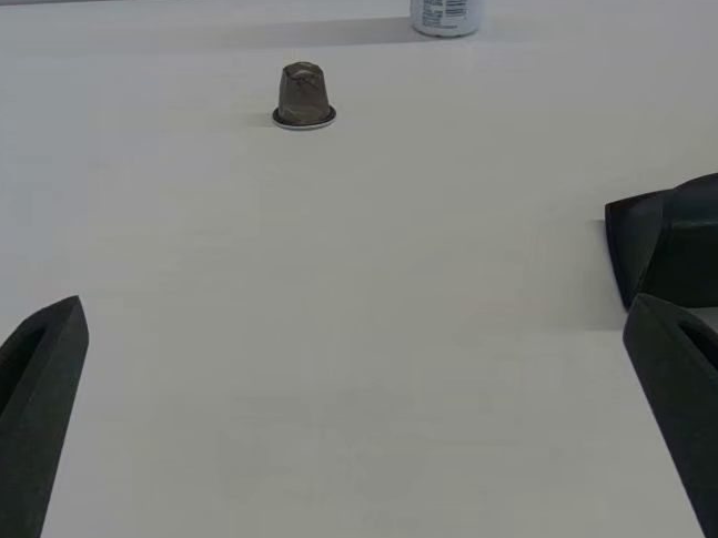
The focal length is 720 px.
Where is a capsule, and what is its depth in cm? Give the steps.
Pixel: (305, 95)
Edges: (304, 61), (304, 129)
Span in the image = 129 - 61 = 68 px
Actual span ≈ 3.5 cm
Depth = focal length × actual span / span in the image = 720 × 3.5 / 68 = 37.1 cm
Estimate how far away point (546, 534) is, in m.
0.201
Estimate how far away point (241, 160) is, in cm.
37.1
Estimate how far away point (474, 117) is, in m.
0.398
